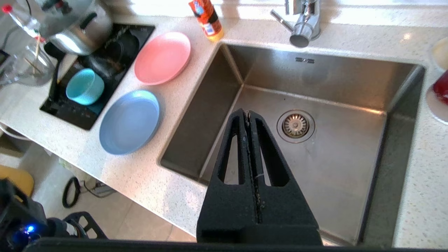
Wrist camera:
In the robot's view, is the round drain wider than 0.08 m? Yes
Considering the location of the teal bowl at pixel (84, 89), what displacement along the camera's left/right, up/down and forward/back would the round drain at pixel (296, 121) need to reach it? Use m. 0.675 left; 0.103 up; 0.031 forward
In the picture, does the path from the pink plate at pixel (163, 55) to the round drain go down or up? down
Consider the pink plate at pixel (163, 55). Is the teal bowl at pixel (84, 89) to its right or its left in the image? left
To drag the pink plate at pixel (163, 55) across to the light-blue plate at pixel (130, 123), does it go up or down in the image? down
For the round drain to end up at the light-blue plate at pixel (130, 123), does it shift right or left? left
